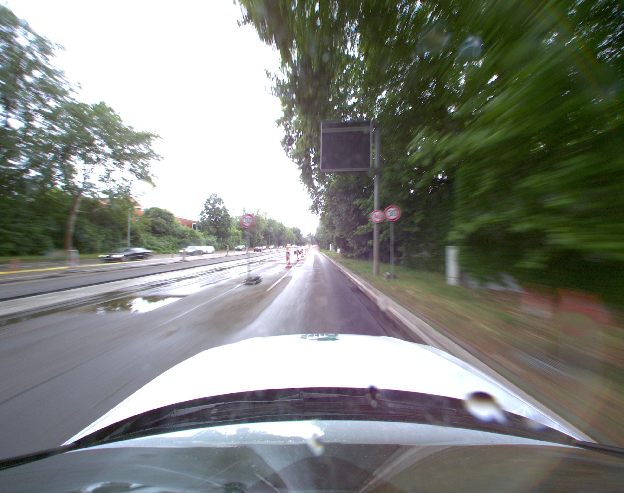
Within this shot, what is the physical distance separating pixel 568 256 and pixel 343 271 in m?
9.90

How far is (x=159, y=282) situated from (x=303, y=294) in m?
7.28

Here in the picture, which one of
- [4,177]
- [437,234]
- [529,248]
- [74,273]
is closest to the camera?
[529,248]

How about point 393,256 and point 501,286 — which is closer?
point 501,286

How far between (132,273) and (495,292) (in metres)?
16.6

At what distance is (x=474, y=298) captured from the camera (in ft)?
20.7

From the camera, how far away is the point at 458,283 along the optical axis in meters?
8.14

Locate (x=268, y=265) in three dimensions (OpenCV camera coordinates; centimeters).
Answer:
(-407, 167, 1969)

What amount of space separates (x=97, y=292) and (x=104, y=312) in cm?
381

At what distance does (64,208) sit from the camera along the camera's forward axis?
91.7 ft

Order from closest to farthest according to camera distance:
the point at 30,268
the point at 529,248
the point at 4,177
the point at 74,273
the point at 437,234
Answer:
the point at 529,248 < the point at 437,234 < the point at 74,273 < the point at 30,268 < the point at 4,177

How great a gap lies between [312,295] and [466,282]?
5.19m

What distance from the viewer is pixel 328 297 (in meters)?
7.17

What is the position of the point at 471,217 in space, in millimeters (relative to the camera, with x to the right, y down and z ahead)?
(5139, -906, 7735)

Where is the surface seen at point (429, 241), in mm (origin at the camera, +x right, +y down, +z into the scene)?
(5813, -190, 12022)

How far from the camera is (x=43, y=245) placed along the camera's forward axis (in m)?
21.9

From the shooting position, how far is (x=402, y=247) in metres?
14.6

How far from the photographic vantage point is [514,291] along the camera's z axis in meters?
7.17

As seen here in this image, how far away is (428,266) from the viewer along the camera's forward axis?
472 inches

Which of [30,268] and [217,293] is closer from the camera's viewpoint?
[217,293]

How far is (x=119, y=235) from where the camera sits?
3034cm

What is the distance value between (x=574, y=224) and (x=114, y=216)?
40626 mm
